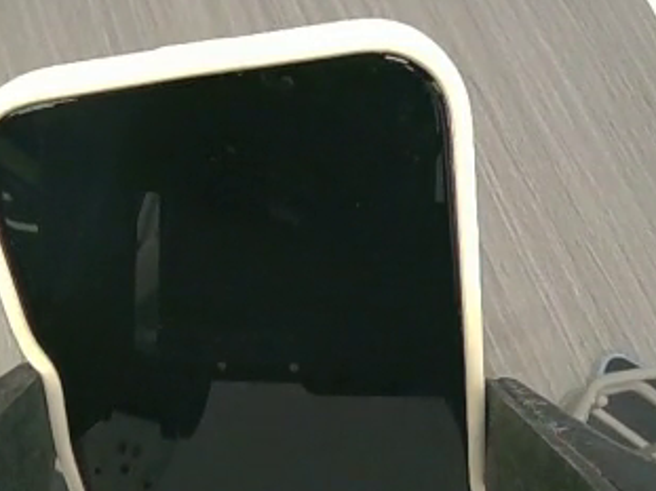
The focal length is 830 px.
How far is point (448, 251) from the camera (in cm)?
13.0
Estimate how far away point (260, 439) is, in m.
0.142
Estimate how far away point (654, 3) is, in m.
0.671
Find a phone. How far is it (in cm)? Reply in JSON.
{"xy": [226, 226], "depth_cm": 12.7}
